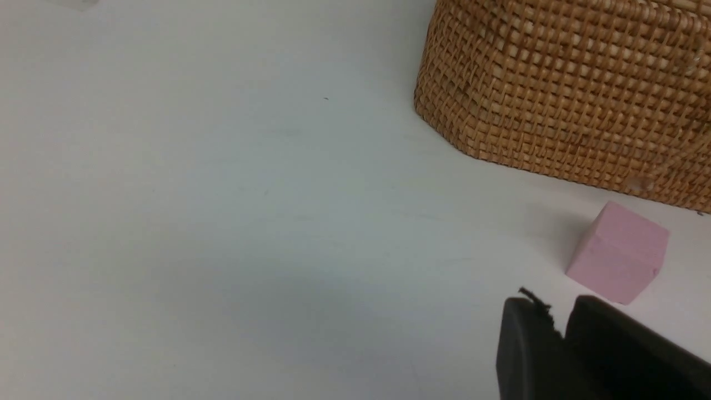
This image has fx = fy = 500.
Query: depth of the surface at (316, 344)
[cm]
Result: 21.9 cm
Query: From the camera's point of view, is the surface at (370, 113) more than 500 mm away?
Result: No
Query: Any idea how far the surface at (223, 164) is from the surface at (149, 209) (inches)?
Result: 2.0 in
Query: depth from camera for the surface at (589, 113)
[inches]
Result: 11.6 in
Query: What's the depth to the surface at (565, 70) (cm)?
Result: 27.9 cm
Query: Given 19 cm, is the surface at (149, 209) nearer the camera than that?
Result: No
